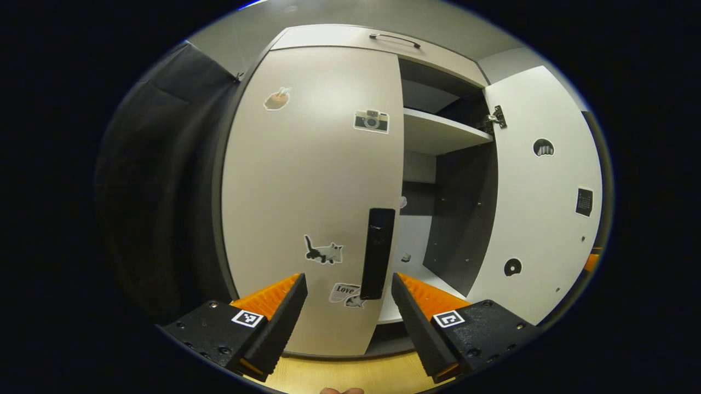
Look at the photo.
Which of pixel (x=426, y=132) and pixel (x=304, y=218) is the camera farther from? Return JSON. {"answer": "pixel (x=426, y=132)"}
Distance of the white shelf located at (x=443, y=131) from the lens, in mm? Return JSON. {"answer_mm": 298}
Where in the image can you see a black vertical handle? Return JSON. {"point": [378, 253]}
